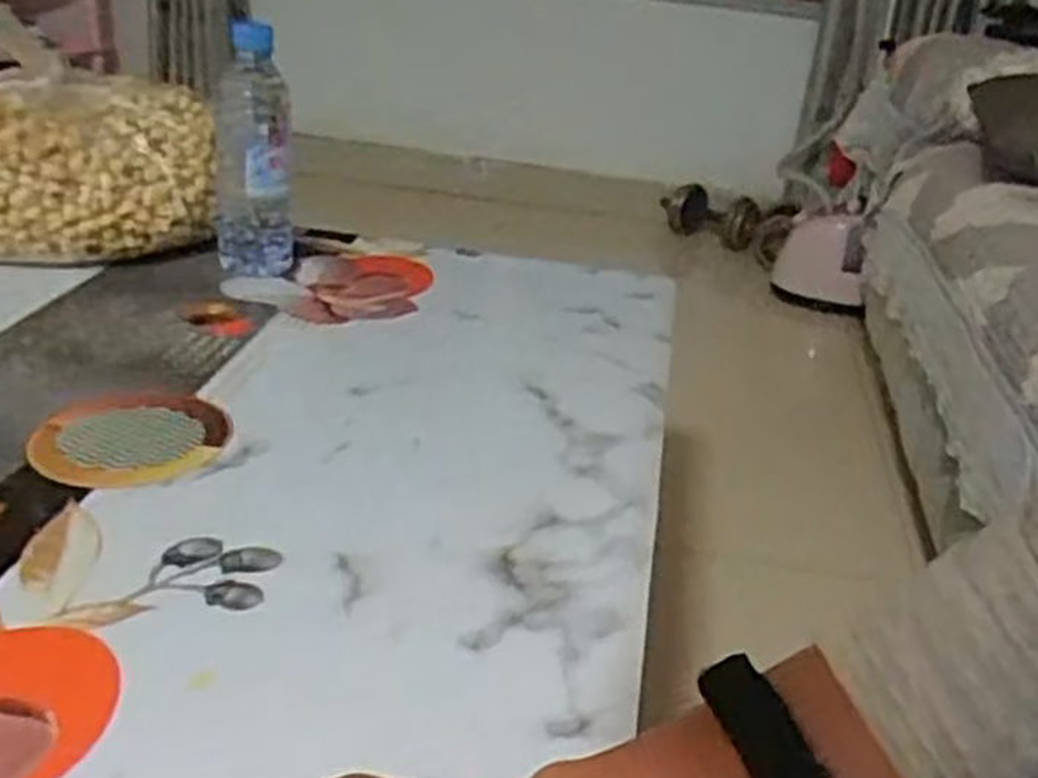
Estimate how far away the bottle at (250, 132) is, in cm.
93.3
